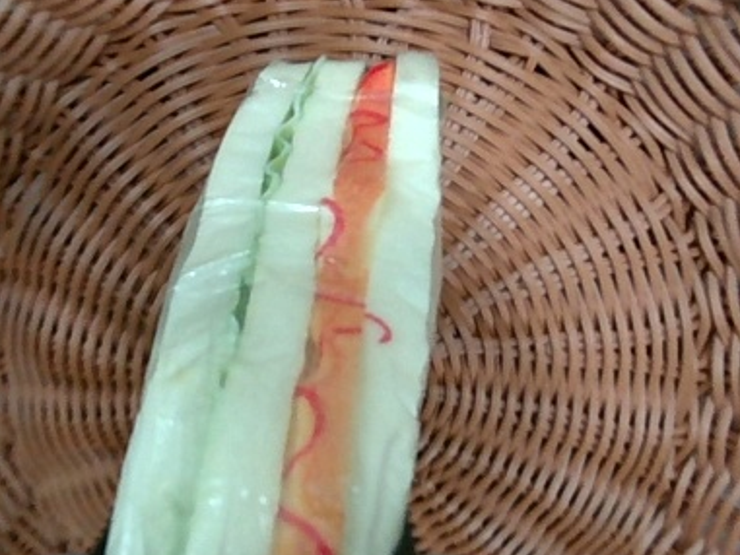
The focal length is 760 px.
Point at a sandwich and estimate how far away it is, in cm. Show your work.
Location: (292, 385)
Edges: (148, 372), (419, 422)
Span in pixels = sqrt((419 - 148)^2 + (422 - 372)^2) = 276 px
True span ≈ 5.2 cm
Distance from the camera = focal length * true span / span in pixels = 760 * 5.2 / 276 = 14.3 cm
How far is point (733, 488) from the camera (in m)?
0.214
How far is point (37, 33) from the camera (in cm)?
19.4
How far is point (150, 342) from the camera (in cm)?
23.1
